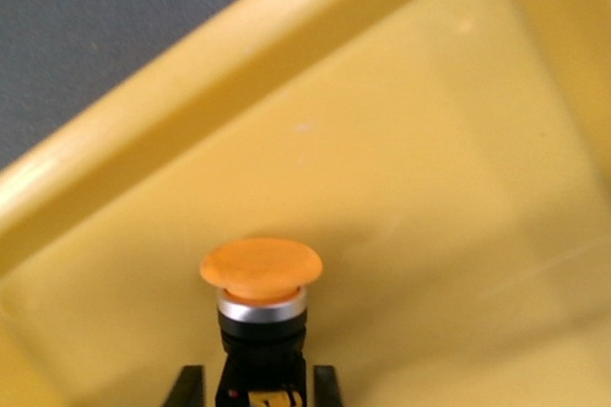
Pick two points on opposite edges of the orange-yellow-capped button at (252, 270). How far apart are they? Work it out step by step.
Physical size ≈ 3.7 cm
Edge pixels: (200, 270), (322, 270)
Size in the image = 322 - 200 = 122 px
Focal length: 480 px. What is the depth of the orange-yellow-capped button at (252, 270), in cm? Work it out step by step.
Depth = focal length × physical size / size in the image = 480 × 3.7 / 122 = 14.6 cm
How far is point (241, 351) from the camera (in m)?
0.142
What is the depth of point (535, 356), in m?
0.177
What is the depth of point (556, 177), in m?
0.159
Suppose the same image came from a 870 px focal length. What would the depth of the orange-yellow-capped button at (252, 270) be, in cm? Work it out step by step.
Depth = focal length × physical size / size in the image = 870 × 3.7 / 122 = 26.4 cm
